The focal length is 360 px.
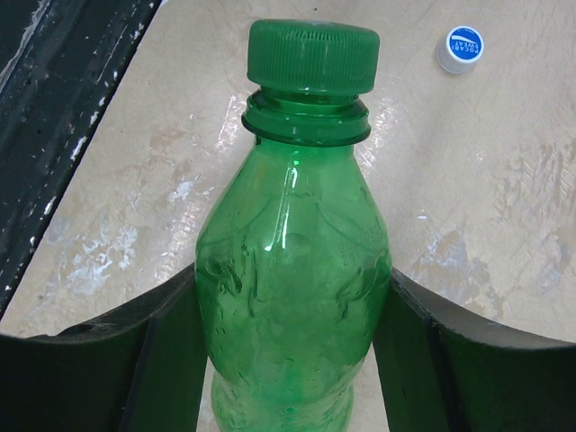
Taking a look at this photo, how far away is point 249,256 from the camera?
0.093 metres

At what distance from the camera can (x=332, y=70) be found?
7.3 cm

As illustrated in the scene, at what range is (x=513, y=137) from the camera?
0.268 m

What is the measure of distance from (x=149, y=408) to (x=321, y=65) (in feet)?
0.275

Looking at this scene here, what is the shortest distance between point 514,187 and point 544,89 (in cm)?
8.4

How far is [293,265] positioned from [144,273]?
180 mm

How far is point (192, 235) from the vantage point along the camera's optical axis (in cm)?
24.2

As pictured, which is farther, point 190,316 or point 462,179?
point 462,179

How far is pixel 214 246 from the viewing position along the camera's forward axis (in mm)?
100

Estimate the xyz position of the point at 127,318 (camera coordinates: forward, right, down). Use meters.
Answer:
(0.083, -0.039, 0.023)

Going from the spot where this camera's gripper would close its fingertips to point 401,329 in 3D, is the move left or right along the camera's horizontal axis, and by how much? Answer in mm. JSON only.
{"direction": "right", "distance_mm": 31}

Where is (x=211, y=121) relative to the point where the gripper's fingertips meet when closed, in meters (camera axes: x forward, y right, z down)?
(0.101, -0.058, -0.088)

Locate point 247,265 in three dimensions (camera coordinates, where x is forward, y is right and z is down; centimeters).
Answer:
(9.3, -1.3, 1.2)

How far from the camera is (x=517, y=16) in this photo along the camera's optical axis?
0.277 m

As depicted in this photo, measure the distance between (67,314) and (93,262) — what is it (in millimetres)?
37

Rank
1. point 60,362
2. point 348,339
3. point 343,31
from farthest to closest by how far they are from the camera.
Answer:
1. point 348,339
2. point 343,31
3. point 60,362

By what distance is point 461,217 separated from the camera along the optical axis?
25.8cm

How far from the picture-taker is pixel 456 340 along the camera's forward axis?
0.213 feet

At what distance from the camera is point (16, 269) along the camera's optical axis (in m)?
0.229

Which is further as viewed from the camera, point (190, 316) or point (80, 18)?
point (80, 18)

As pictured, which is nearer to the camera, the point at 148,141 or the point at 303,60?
the point at 303,60

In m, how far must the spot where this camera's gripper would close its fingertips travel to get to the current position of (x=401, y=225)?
0.132

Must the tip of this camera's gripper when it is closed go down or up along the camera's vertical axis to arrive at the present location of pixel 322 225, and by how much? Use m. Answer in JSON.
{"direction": "up", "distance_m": 0.017}

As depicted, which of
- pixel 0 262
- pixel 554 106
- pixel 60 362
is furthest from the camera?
pixel 554 106

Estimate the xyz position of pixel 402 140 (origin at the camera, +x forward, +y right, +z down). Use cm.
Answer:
(26.0, 7.9, -5.9)

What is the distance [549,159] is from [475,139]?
61 millimetres
